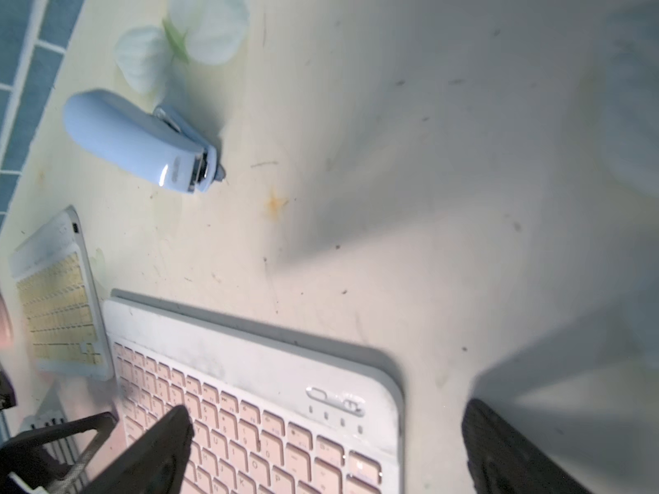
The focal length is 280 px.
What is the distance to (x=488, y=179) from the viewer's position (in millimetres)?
87

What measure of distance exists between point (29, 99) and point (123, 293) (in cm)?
22.5

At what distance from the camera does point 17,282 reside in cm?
36.0

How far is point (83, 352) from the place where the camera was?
26.7cm

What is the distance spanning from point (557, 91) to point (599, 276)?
0.047 meters

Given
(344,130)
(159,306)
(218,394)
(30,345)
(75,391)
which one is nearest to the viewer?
(344,130)

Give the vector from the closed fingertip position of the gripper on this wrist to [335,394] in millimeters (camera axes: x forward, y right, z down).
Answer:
(26, 5, 7)

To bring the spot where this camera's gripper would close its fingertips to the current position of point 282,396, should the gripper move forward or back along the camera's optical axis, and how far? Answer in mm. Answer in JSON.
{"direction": "forward", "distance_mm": 42}

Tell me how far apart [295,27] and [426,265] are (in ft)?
0.334

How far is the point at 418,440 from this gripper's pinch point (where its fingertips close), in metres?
0.042

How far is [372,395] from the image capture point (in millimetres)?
110

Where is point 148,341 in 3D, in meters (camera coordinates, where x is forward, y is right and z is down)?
(0.198, -0.135, 0.066)

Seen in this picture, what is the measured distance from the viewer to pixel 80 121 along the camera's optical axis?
115mm

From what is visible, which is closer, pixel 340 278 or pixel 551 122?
pixel 551 122

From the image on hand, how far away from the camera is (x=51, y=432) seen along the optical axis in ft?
0.728

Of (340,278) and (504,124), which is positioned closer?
(504,124)

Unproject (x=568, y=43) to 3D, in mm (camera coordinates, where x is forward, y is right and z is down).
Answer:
(76, 62, -49)

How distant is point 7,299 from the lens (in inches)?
16.39

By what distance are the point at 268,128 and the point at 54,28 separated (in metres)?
0.253

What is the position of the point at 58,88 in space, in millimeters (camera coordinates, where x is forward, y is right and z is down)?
(233, -233, -127)

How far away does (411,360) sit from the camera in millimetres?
104

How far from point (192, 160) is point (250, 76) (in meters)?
0.045

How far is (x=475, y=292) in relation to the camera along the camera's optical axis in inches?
3.58

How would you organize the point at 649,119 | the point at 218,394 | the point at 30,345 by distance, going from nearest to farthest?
the point at 649,119
the point at 218,394
the point at 30,345

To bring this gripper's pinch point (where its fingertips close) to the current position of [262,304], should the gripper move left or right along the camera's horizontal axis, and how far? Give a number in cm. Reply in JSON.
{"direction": "left", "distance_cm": 3.1}

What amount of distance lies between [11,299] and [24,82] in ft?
1.090

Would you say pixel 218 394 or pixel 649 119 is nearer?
pixel 649 119
